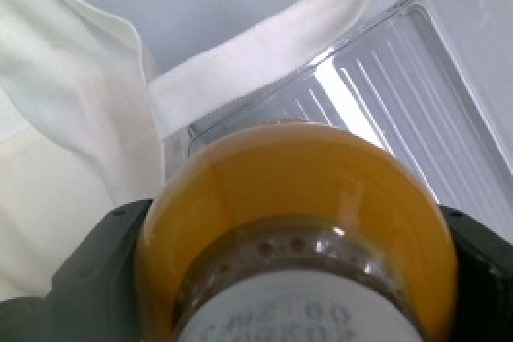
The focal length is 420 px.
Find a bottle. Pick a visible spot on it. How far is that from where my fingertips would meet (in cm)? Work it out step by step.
Where the fingertips would meet: at (277, 228), depth ≈ 11.2 cm
Bottle: at (298, 269), depth ≈ 6.7 cm
Forward = object depth − fingertip depth = 6.7 − 11.2 = -4.5 cm
Right of the fingertips ≈ 0.0 cm
Down from the fingertips ≈ 0.4 cm
Total distance = √(forward² + right² + down²) = √((-4.5)² + 0.0² + 0.4²) = 4.5 cm
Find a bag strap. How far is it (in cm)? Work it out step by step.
Pixel: (249, 63)
Opposite edges: (254, 28), (280, 76)
Span in pixels = √((280 − 254)² + (76 − 28)²) = 55 px
Actual span ≈ 2.2 cm
Depth = focal length × actual span / span in pixels = 420 × 2.2 / 55 = 16.8 cm
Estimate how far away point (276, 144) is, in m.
0.078
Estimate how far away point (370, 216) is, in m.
0.076
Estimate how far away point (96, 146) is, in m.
0.198
